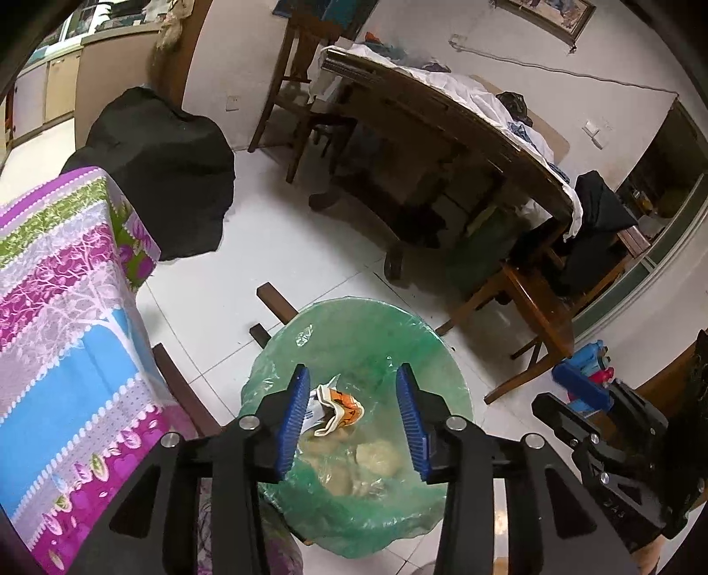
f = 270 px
### From this vantage point, how far off is the point at column 217, row 148?
~91.4 cm

### For the point at column 558, row 312 and the point at column 188, row 354, whose distance to the camera is larger?
The point at column 558, row 312

### Which is farther away in this picture, the point at column 404, row 125 or the point at column 304, row 346?
The point at column 404, row 125

### What's the distance between the point at column 265, row 272 and the point at column 188, row 354?
~40.2 cm

### Looking at this photo, what's the depth of the point at column 551, row 281?
~98.6 cm

### The point at column 265, row 272 closer than 65 cm to the lens?
No

### Q: distance between the point at column 304, row 346 and the point at column 404, row 125?
~72.0 cm

